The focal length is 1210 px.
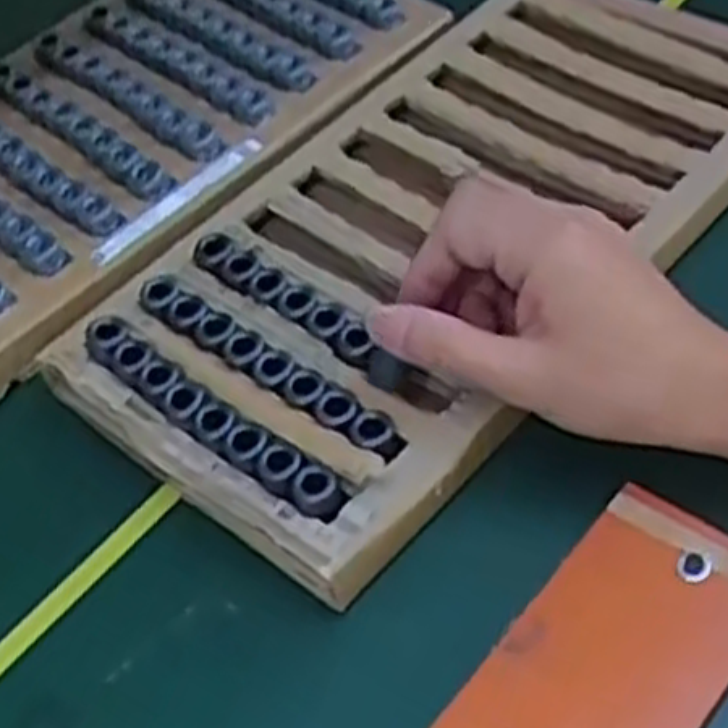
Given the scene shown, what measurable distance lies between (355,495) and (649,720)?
0.13 metres

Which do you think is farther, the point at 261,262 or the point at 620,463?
the point at 261,262

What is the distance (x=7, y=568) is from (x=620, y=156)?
324mm

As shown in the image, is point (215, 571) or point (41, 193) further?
point (41, 193)

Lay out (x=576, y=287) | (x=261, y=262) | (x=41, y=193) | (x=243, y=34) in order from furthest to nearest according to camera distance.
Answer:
(x=243, y=34) → (x=41, y=193) → (x=261, y=262) → (x=576, y=287)

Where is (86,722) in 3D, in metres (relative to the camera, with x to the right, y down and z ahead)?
(-0.099, 0.129, 0.432)

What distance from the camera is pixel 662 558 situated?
429 mm

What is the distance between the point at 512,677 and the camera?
40.9 centimetres

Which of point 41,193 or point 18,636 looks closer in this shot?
point 18,636

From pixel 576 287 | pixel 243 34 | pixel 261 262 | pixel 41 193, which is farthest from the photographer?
pixel 243 34

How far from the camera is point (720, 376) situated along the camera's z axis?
42.5 cm

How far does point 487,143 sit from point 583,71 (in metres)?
0.07

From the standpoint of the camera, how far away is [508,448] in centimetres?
45.5

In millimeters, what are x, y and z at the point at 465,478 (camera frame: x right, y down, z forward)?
(38, 43, 454)

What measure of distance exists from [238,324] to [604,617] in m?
0.19

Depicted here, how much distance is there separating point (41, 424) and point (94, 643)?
115mm

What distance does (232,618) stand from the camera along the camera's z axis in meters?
0.45

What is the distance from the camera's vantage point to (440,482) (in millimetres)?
451

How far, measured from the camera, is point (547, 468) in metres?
0.45

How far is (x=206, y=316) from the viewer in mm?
510

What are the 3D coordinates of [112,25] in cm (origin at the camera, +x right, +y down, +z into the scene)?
(-13.5, -18.1, 66.5)

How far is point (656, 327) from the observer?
16.93 inches

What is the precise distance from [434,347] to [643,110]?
0.681ft
